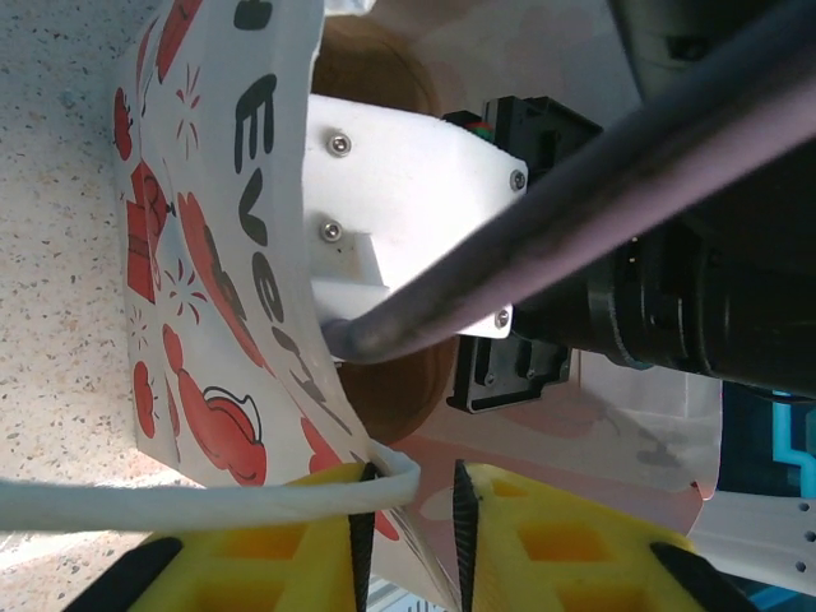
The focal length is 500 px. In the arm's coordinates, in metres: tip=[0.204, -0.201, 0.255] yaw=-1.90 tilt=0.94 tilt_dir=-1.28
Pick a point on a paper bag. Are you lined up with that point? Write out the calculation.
Paper bag: at (239, 398)
Where the gripper would land, going straight down: (75, 376)
Error right in the picture ≈ 0.009 m
Error up in the picture ≈ 0.006 m (measured in the arm's xy plane; from this camera angle, the point appears below the landing spot)
Picture right, in the arm's axes = (cos(yaw), sin(yaw)) = (cos(-1.90), sin(-1.90)) = (-0.323, -0.946)
Picture up, in the arm's axes = (-sin(yaw), cos(yaw)) = (0.946, -0.323)
Move = error right * picture right + error up * picture up = 0.009 * (-0.323, -0.946) + 0.006 * (0.946, -0.323) = (0.003, -0.010) m
New position = tip + move = (0.204, -0.201) + (0.003, -0.010) = (0.207, -0.211) m
Distance to move = sqrt(0.003^2 + (-0.010)^2) = 0.010 m
Lined up (within 0.02 m)? 0.010 < 0.02, so yes
